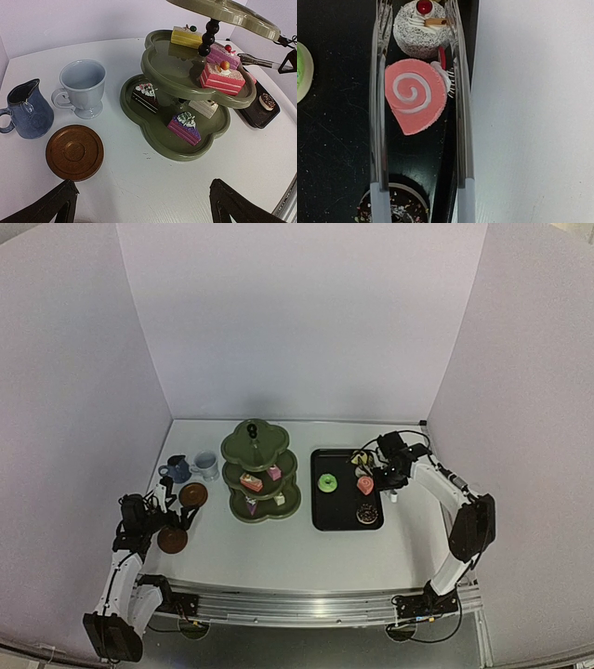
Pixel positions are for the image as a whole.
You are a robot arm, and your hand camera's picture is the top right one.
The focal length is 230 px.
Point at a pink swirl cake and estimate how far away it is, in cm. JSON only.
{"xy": [413, 104], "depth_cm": 17.8}
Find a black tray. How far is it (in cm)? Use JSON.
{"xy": [319, 154], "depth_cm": 21.9}
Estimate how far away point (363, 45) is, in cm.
20.6
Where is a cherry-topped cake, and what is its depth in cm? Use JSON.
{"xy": [420, 27], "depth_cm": 17.2}
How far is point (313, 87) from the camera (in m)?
0.210
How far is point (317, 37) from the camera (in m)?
0.204
